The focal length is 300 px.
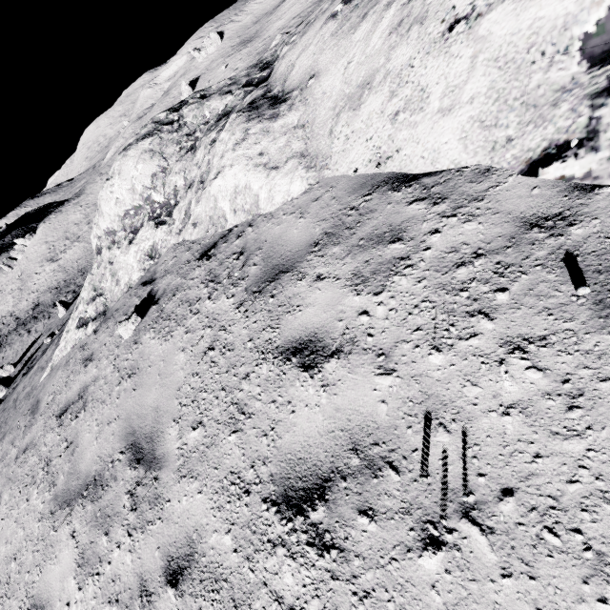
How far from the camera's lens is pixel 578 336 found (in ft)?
5.20

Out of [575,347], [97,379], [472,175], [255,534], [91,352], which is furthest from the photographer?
[91,352]

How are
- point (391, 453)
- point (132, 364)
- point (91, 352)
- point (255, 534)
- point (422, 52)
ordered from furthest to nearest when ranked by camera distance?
point (91, 352) > point (132, 364) > point (422, 52) > point (255, 534) > point (391, 453)

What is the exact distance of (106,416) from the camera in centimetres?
444

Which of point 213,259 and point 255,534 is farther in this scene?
point 213,259

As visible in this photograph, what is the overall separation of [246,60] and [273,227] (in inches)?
2250

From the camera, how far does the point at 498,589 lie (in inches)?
53.9

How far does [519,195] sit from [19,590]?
6778 millimetres

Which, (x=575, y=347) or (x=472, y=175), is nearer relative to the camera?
(x=575, y=347)

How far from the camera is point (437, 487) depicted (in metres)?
1.67

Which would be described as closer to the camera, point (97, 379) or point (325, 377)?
point (325, 377)

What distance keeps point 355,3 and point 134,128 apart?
9706 centimetres

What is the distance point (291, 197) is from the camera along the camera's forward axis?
415 centimetres

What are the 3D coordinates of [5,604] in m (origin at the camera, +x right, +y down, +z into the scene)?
(-3.73, 3.73, 3.80)

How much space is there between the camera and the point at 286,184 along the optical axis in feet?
13.9

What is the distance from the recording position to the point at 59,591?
3.26 meters

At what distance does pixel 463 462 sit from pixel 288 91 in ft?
19.7

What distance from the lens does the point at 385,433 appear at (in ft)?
6.44

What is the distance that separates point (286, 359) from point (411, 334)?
1.15 metres

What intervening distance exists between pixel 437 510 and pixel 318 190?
3.37 meters

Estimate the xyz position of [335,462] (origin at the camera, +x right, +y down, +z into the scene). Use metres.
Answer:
(0.20, 1.07, 2.08)

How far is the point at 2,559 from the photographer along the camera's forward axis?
14.4 feet

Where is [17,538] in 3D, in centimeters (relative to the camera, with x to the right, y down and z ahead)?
(-414, 336, 439)
